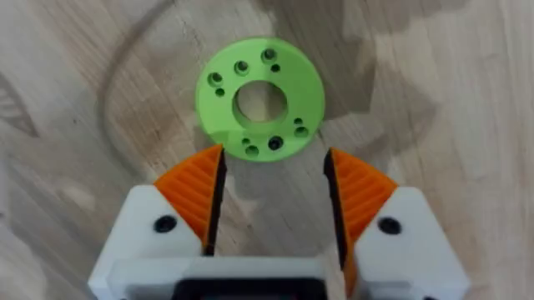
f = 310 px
How wide is the green disc at pixel (260, 58), so I know how far to open the claw, in cm? Just the number. Answer: 8.6
